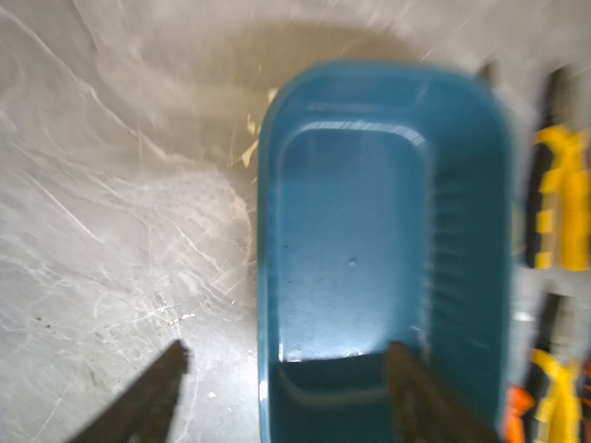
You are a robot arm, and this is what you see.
- Estimate the straight-line distance from the gripper tips to the pliers at (560, 177).
[A] 116 millimeters
[B] 303 millimeters
[C] 188 millimeters
- [B]
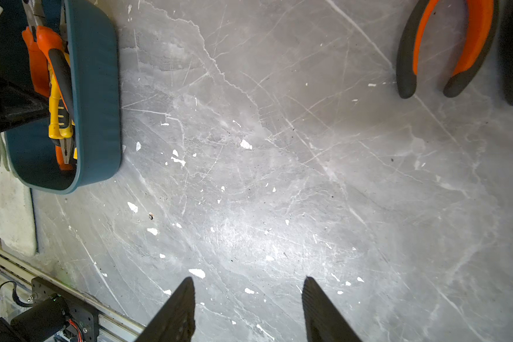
- Estimate the straight-line distance from the gripper tips to the orange-handled pliers at (404, 72).
[A] 96 millimeters
[B] 195 millimeters
- [B]
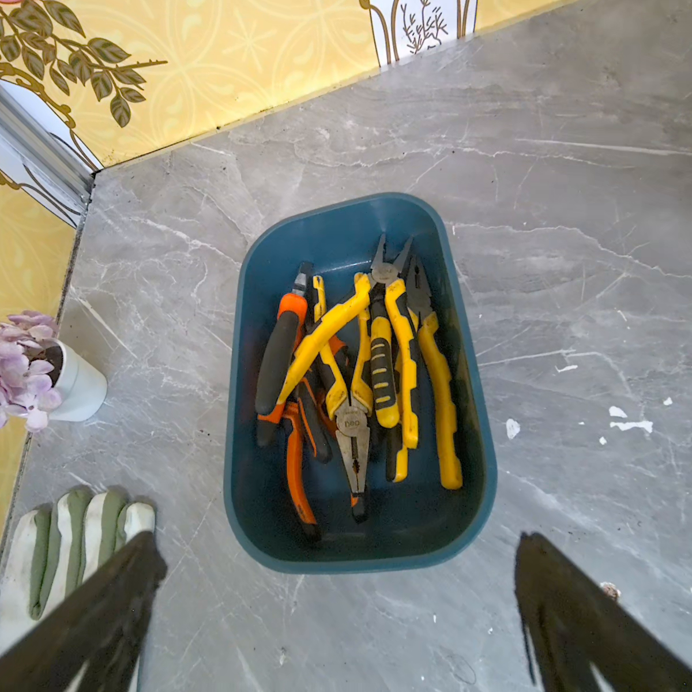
- Estimate the straight-line distance from the gripper tips to the teal storage box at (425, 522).
[A] 190 millimeters
[B] 408 millimeters
- [A]
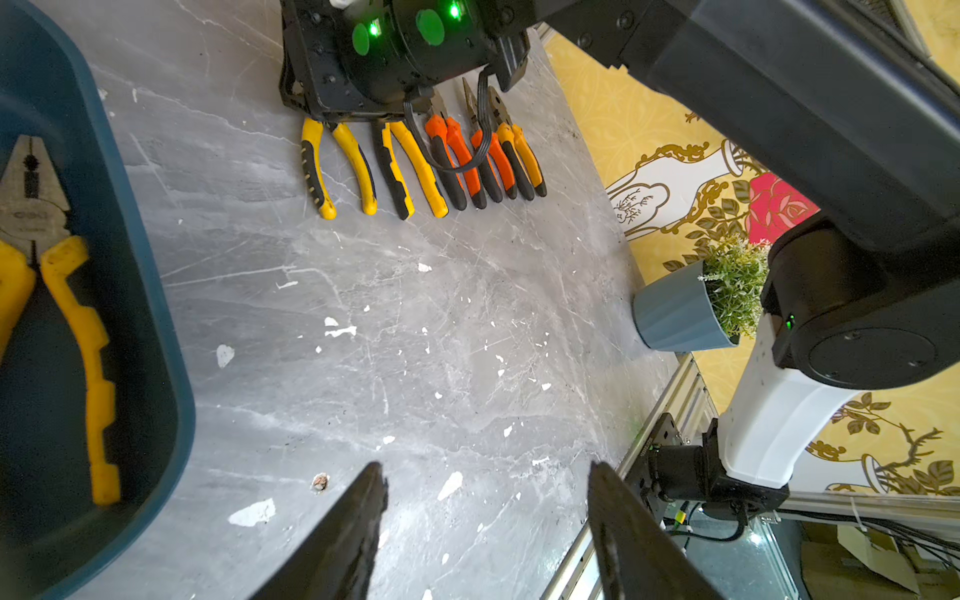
- Estimate the straight-line distance from the gripper tips to the yellow pliers at (341, 132).
[A] 170 millimeters
[B] 299 millimeters
- [B]
